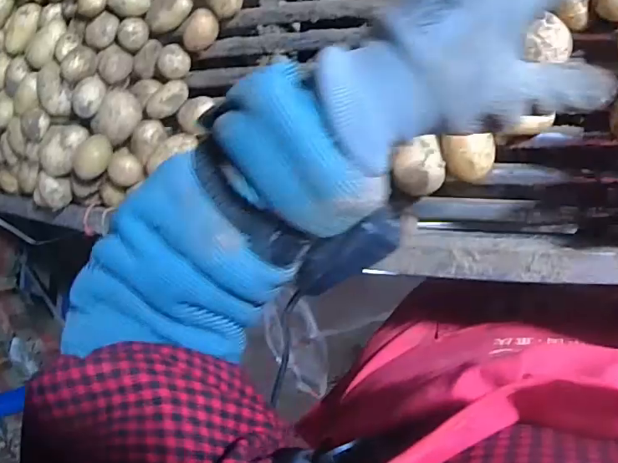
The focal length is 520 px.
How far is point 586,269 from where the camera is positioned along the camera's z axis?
329 mm

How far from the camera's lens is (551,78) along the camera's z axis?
0.22 meters

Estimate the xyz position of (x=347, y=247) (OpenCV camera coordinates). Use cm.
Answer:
(2.2, 0.9, 29.2)

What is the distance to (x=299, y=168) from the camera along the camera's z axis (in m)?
0.23

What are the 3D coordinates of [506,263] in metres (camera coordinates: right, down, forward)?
(0.143, 0.025, 0.358)

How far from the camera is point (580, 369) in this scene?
241 millimetres

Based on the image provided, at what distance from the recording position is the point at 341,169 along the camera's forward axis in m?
0.23

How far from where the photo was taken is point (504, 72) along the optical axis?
220 mm

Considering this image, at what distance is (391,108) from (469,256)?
0.18 meters

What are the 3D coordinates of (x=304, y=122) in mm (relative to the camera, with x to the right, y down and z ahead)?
(-3, -48, 227)

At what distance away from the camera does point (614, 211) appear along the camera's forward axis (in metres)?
0.36

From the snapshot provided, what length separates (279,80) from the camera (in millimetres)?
237

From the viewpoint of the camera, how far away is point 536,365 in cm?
24.6
